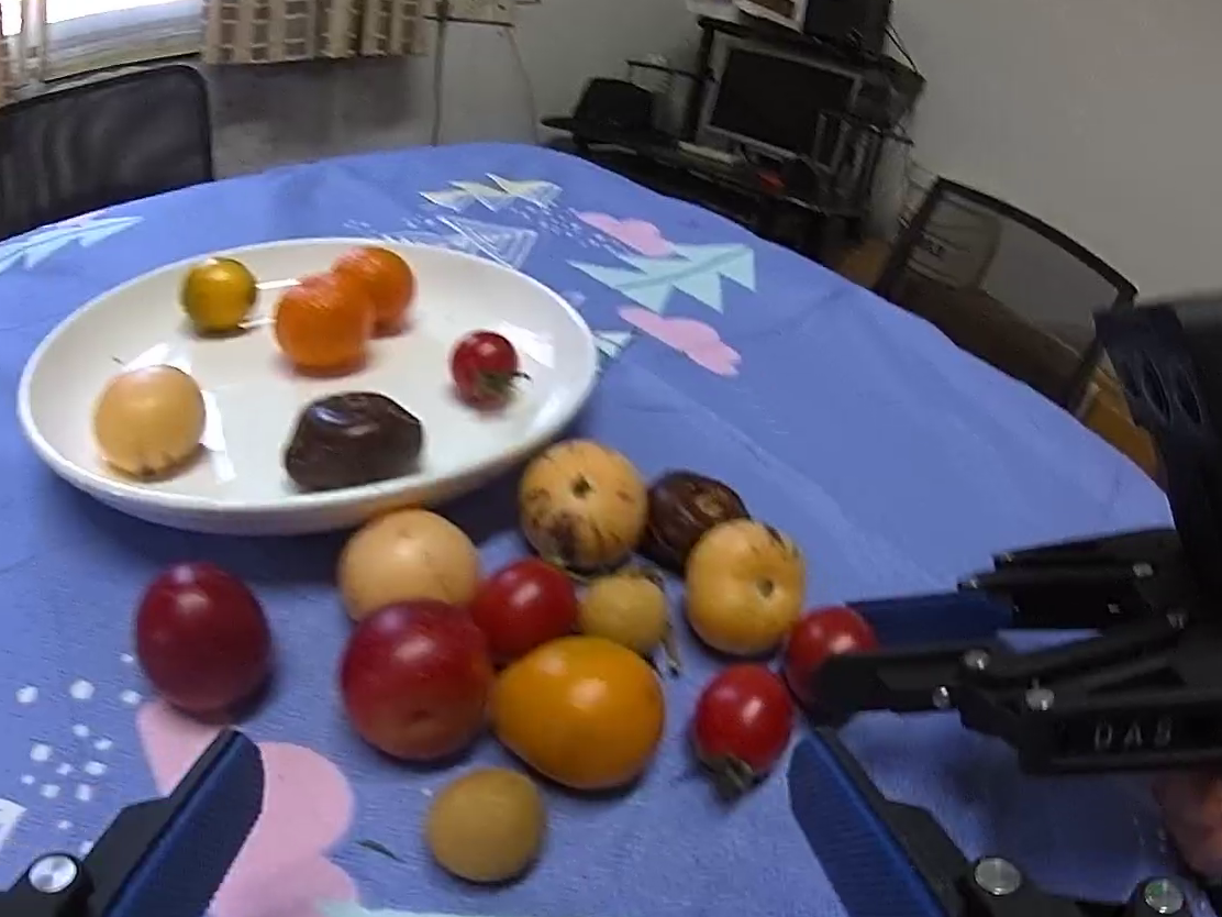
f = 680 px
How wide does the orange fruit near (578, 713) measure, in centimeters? 4.2 cm.
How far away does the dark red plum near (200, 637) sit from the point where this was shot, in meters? 0.155 m.
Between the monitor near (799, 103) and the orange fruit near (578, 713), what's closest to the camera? The orange fruit.
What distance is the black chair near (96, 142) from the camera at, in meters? 0.799 m.
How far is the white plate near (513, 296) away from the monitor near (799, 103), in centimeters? 159.2 cm.
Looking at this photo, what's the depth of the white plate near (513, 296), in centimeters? 33.8 cm.
